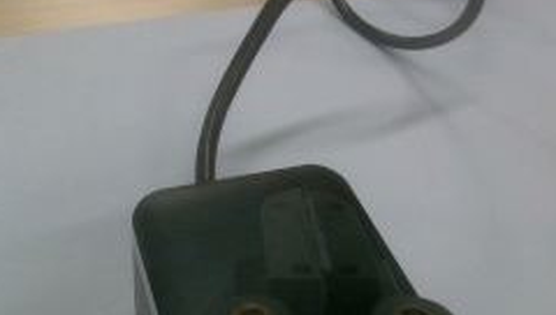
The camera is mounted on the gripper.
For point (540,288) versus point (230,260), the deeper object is point (540,288).
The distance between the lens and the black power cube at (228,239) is 11.3 cm.
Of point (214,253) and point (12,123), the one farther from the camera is point (12,123).
